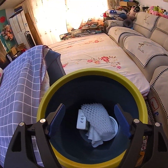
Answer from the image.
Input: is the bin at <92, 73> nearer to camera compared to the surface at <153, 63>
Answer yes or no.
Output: yes
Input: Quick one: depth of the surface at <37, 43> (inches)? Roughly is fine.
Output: Roughly 79 in from the viewpoint.
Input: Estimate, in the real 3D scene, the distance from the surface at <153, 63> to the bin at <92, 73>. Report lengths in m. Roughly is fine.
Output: Best guess: 0.71 m.
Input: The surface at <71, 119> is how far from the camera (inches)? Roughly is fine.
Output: That's 10 in.
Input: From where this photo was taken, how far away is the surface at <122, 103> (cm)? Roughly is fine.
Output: 19 cm from the camera.
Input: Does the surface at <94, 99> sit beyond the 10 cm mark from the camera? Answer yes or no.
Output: yes
